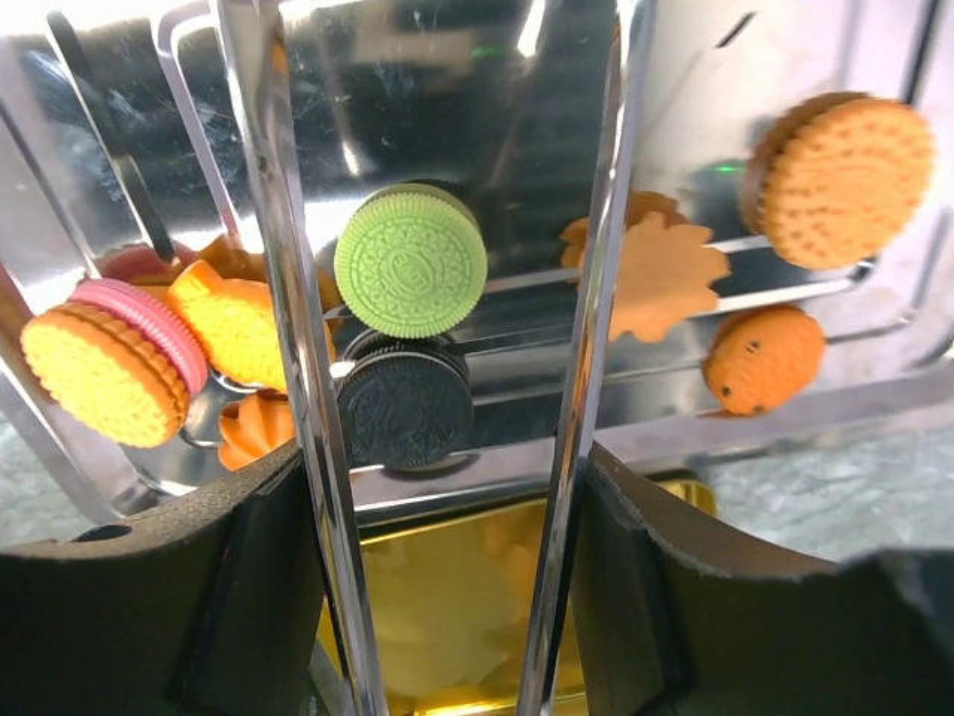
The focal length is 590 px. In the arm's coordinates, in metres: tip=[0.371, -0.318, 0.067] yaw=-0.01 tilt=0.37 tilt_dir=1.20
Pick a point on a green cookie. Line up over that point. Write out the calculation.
Green cookie: at (410, 261)
Going straight down, the gripper lands at: (439, 348)
Gap right in the picture ≈ -0.008 m
Gap up in the picture ≈ 0.030 m
Picture right, in the arm's axes = (cos(yaw), sin(yaw)) = (cos(-0.01), sin(-0.01)) = (1.000, -0.010)
Picture up, in the arm's axes = (-sin(yaw), cos(yaw)) = (0.010, 1.000)
Move = gap right * picture right + gap up * picture up = -0.008 * (1.000, -0.010) + 0.030 * (0.010, 1.000) = (-0.008, 0.030) m
Goal = tip + move = (0.371, -0.318) + (-0.008, 0.030) = (0.363, -0.288) m
Length of the move = sqrt((-0.008)^2 + 0.030^2) = 0.031 m
Lined up before moving (within 0.02 m)? 0.031 >= 0.02, so no
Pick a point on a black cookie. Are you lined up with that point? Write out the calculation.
Black cookie: at (404, 404)
Going straight down, the gripper lands at: (439, 348)
Gap right in the picture ≈ -0.012 m
Gap up in the picture ≈ -0.018 m
Picture right, in the arm's axes = (cos(yaw), sin(yaw)) = (cos(-0.01), sin(-0.01)) = (1.000, -0.010)
Picture up, in the arm's axes = (-sin(yaw), cos(yaw)) = (0.010, 1.000)
Move = gap right * picture right + gap up * picture up = -0.012 * (1.000, -0.010) + (-0.018) * (0.010, 1.000) = (-0.012, -0.018) m
Goal = tip + move = (0.371, -0.318) + (-0.012, -0.018) = (0.359, -0.336) m
Length of the move = sqrt((-0.012)^2 + (-0.018)^2) = 0.022 m
Lined up (within 0.02 m)? 0.022 >= 0.02, so no
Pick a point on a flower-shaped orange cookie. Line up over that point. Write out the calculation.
Flower-shaped orange cookie: at (664, 275)
Going straight down, the gripper lands at: (439, 348)
Gap right in the picture ≈ 0.066 m
Gap up in the picture ≈ 0.026 m
Picture right, in the arm's axes = (cos(yaw), sin(yaw)) = (cos(-0.01), sin(-0.01)) = (1.000, -0.010)
Picture up, in the arm's axes = (-sin(yaw), cos(yaw)) = (0.010, 1.000)
Move = gap right * picture right + gap up * picture up = 0.066 * (1.000, -0.010) + 0.026 * (0.010, 1.000) = (0.066, 0.025) m
Goal = tip + move = (0.371, -0.318) + (0.066, 0.025) = (0.437, -0.293) m
Length of the move = sqrt(0.066^2 + 0.025^2) = 0.071 m
Lined up before moving (within 0.02 m)? 0.071 >= 0.02, so no
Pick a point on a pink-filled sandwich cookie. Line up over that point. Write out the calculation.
Pink-filled sandwich cookie: at (112, 366)
Going straight down, the gripper lands at: (439, 348)
Gap right in the picture ≈ -0.089 m
Gap up in the picture ≈ 0.010 m (measured parallel to the ground, though from here the point appears below the landing spot)
Picture right, in the arm's axes = (cos(yaw), sin(yaw)) = (cos(-0.01), sin(-0.01)) = (1.000, -0.010)
Picture up, in the arm's axes = (-sin(yaw), cos(yaw)) = (0.010, 1.000)
Move = gap right * picture right + gap up * picture up = -0.089 * (1.000, -0.010) + 0.010 * (0.010, 1.000) = (-0.089, 0.011) m
Goal = tip + move = (0.371, -0.318) + (-0.089, 0.011) = (0.282, -0.307) m
Length of the move = sqrt((-0.089)^2 + 0.011^2) = 0.090 m
Lined up before moving (within 0.02 m)? 0.090 >= 0.02, so no
